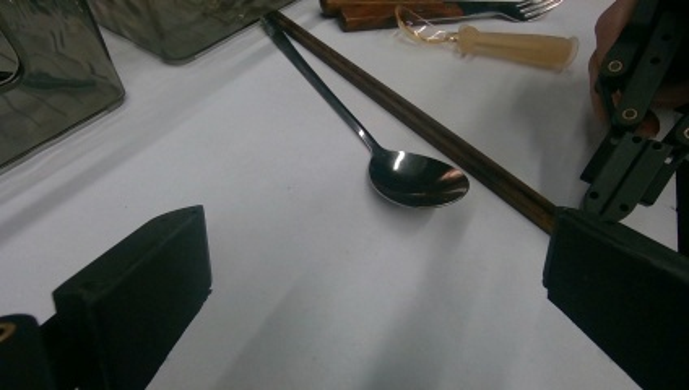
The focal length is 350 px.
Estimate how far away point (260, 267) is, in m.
0.135
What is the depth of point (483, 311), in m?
0.136
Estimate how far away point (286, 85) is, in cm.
20.2
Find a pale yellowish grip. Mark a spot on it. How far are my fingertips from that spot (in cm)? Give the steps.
Where the fingertips would meet: at (374, 218), depth ≈ 11.4 cm
Pale yellowish grip: at (538, 51), depth ≈ 23.9 cm
Ahead = object depth - fingertip depth = 23.9 - 11.4 = 12.5 cm
Right of the fingertips ≈ 12.3 cm
Down from the fingertips ≈ -10.6 cm
Straight-line distance = √(ahead² + right² + down²) = √(12.5² + 12.3² + (-10.6)²) = 20.5 cm
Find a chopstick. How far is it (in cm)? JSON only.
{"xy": [507, 187], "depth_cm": 17.4}
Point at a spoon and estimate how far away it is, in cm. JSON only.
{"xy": [415, 179], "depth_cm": 15.5}
